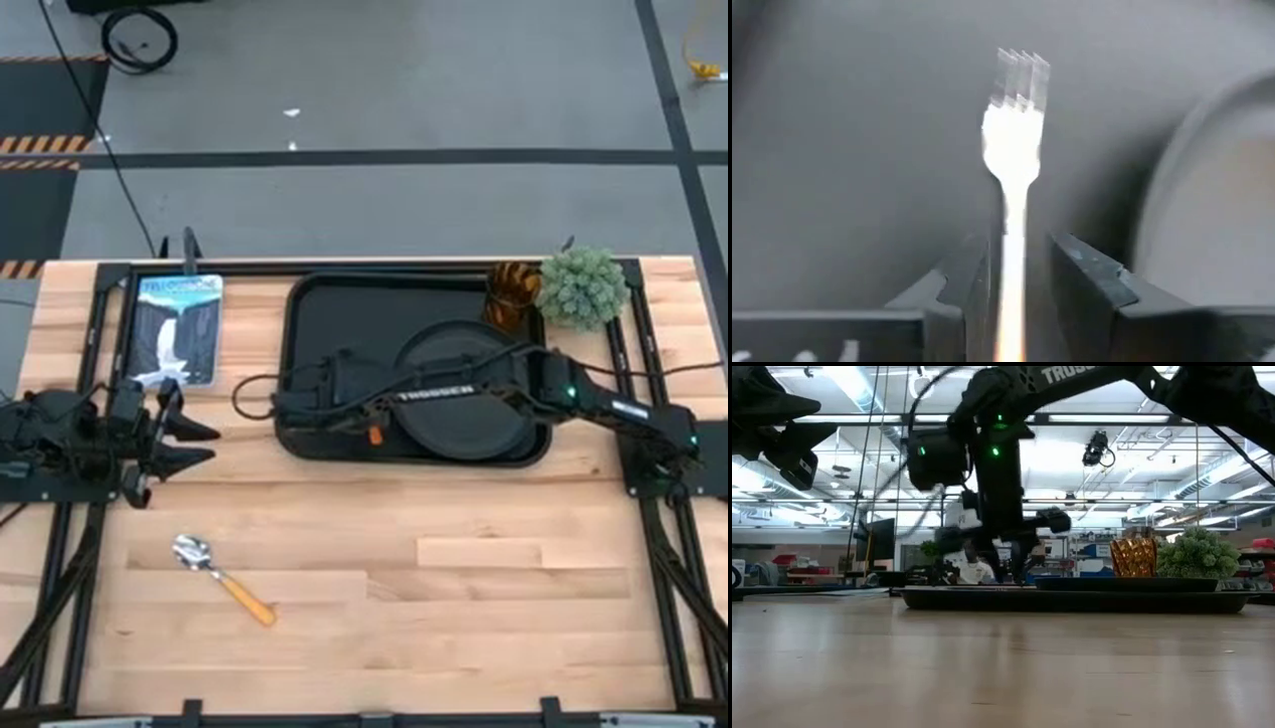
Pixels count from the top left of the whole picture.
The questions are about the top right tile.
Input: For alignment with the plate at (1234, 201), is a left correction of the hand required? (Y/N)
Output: N
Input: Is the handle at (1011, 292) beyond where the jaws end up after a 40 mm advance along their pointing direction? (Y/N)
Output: N
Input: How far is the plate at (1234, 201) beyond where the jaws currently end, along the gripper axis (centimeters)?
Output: The plate at (1234, 201) is 6.8 cm ahead.
